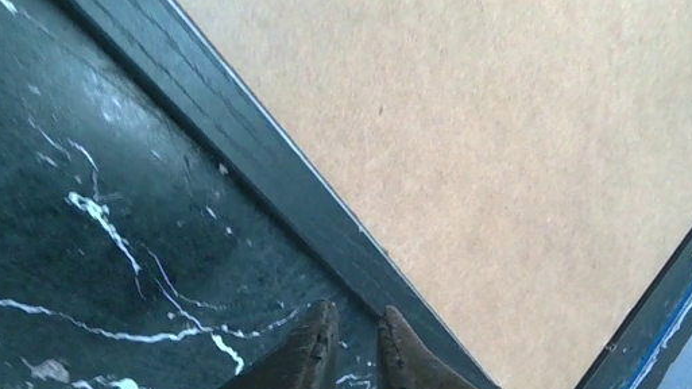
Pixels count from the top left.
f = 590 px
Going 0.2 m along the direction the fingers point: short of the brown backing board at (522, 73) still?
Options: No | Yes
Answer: No
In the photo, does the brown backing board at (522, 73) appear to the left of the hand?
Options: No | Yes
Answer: No
